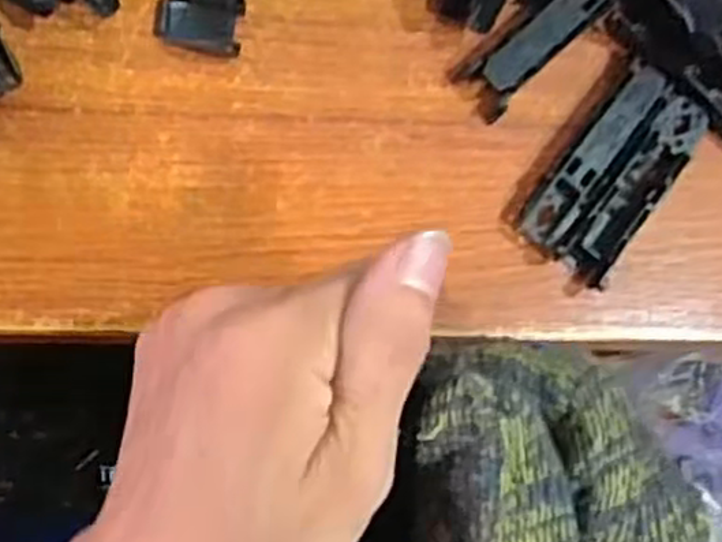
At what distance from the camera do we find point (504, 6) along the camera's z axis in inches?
11.49

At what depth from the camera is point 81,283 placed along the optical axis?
0.264 meters

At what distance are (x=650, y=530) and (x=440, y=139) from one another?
0.134m

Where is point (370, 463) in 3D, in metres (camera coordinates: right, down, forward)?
(0.002, 0.041, 0.201)

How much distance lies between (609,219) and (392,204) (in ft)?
0.213

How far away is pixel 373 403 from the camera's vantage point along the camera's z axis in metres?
0.199

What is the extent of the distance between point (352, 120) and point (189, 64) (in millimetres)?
50

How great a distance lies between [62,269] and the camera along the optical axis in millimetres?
263

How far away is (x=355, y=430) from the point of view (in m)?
0.197

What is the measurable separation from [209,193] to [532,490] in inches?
5.06

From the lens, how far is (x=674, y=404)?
33.68 inches

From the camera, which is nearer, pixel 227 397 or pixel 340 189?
pixel 227 397

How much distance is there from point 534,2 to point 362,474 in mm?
162

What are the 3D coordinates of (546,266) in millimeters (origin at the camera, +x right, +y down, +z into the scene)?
(56, -1, 290)

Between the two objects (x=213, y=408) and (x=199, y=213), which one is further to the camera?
(x=199, y=213)

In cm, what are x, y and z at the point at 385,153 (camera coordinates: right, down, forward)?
(0.7, -3.4, 28.6)

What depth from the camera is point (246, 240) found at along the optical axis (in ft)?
0.906

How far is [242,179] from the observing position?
0.913ft

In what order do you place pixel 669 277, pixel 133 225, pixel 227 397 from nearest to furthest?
pixel 227 397 → pixel 133 225 → pixel 669 277

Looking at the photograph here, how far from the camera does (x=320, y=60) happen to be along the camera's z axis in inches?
11.31

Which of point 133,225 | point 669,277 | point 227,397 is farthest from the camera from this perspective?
point 669,277

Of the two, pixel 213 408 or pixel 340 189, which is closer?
pixel 213 408

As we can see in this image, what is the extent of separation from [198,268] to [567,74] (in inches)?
5.06
